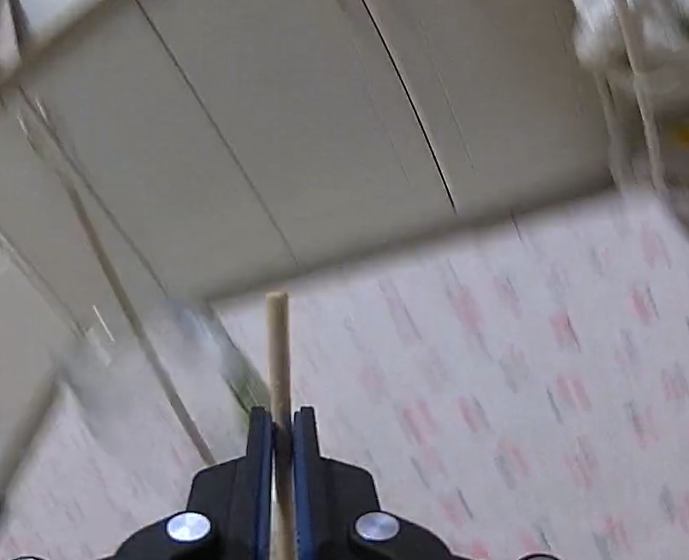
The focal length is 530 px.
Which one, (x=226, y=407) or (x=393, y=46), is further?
(x=393, y=46)

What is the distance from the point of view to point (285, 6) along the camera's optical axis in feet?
2.71

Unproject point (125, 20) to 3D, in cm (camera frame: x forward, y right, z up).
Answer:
(85.9, -40.5, 50.4)

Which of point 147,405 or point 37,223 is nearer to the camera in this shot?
point 147,405

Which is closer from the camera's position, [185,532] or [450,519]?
[185,532]

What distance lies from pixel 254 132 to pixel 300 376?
0.77 m

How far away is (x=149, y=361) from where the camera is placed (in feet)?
0.68

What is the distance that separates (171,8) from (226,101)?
8.50 inches

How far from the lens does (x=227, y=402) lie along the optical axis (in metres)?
0.23

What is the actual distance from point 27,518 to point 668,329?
1.438 ft

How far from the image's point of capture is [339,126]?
3.189ft

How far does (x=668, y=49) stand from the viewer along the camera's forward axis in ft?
1.81

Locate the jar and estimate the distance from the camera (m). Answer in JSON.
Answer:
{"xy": [193, 356], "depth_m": 0.219}

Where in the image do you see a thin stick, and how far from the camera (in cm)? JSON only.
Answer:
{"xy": [143, 338], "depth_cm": 20.8}

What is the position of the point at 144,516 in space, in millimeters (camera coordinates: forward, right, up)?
(284, -121, -147)

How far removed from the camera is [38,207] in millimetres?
1164

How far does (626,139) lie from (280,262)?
2.586 ft

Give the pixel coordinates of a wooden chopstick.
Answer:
[279, 349]

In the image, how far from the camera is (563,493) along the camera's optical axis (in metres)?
0.20

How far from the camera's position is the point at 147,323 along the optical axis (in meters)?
0.21
